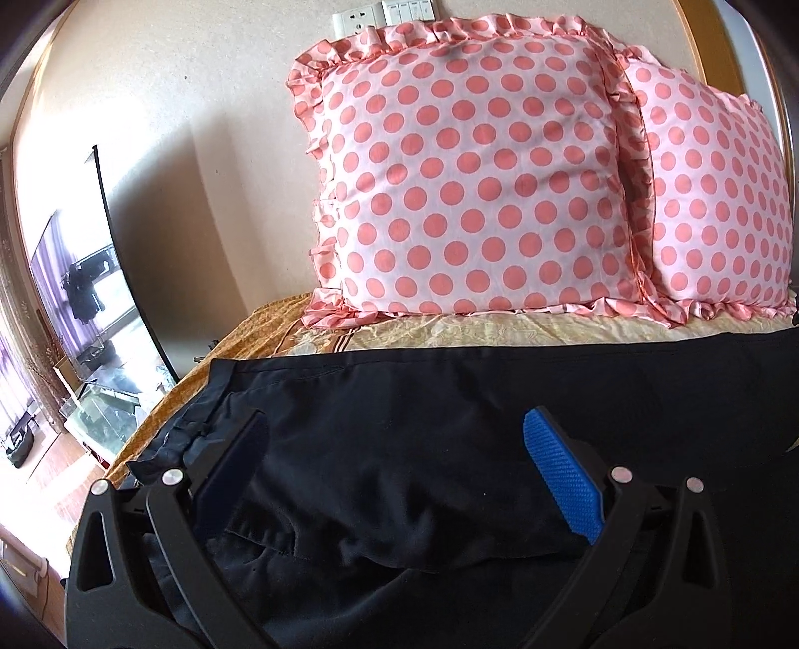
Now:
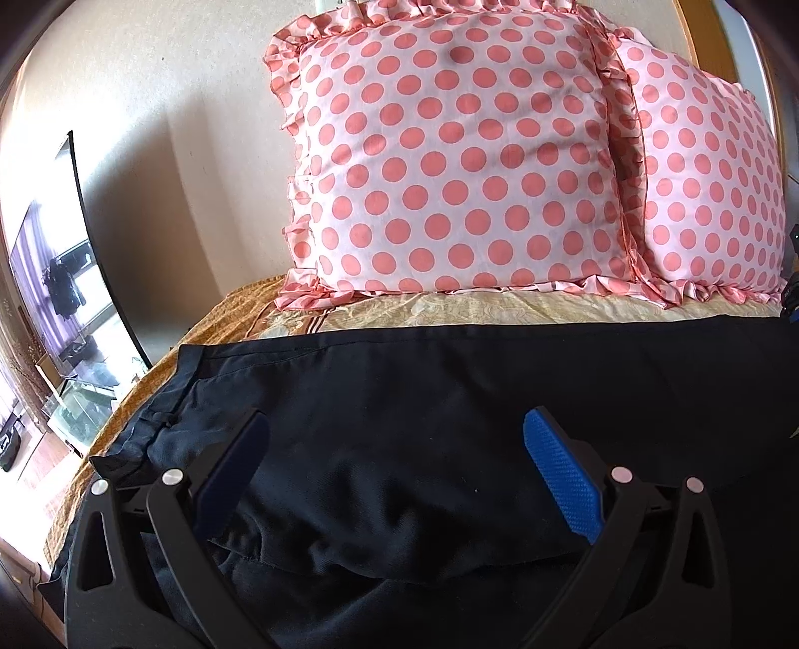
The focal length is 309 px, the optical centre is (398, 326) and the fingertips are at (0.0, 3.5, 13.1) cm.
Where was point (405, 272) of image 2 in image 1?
[426, 295]
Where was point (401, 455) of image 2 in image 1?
[420, 462]
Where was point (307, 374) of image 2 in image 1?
[335, 389]
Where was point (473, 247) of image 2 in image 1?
[489, 273]
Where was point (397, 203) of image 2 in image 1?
[419, 230]
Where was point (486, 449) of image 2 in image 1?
[493, 458]
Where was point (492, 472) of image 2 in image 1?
[497, 478]
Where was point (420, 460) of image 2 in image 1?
[437, 467]
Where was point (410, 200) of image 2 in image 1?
[431, 228]
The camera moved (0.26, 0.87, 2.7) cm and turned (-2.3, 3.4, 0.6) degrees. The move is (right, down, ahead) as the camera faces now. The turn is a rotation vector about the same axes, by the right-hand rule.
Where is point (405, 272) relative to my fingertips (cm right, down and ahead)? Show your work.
In image 1: (426, 295)
Lens distortion: too large to triangulate
Depth by eye ~ 35.5 cm
Right of the camera = (x - centre x) * depth / focal length = (405 - 398) * 35.5 / 309 = 0.8 cm
Down from the camera = (y - centre y) * depth / focal length = (272 - 326) * 35.5 / 309 = -6.2 cm
Offset = (right, down, depth) - fingertips = (0.8, -6.2, 35.5) - (0.0, 3.5, 13.1) = (0.8, -9.7, 22.4) cm
Would closing now pinch that exact spot? no
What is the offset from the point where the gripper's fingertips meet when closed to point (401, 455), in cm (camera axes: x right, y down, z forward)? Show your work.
In image 1: (420, 462)
Lens distortion: small
Corrected for the turn = (420, 462) rotated by (2.3, -3.4, -0.6) degrees = (403, 447)
Disparity in y = 447 - 455 = -8 px, too small to triangulate
Depth by eye ~ 15.1 cm
Right of the camera ~ 0.2 cm
Down from the camera ~ 6.8 cm
Offset = (right, down, depth) - fingertips = (0.2, 6.8, 15.1) - (0.0, 3.5, 13.1) = (0.2, 3.3, 2.0) cm
Would closing now pinch that exact spot? no
